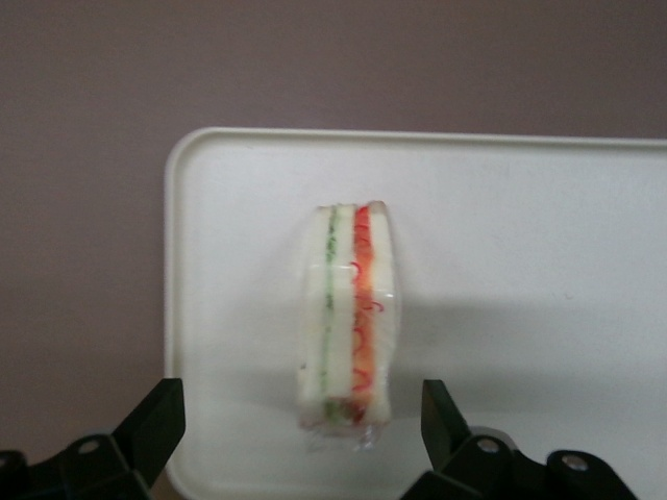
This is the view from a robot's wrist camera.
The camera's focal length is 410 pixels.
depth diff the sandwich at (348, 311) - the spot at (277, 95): -2.7 inches
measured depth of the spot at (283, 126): 11.0 inches
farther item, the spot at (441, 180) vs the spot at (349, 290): the spot at (441, 180)
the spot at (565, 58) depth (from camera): 10.7 inches
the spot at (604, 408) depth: 11.3 inches
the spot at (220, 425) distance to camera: 11.4 inches
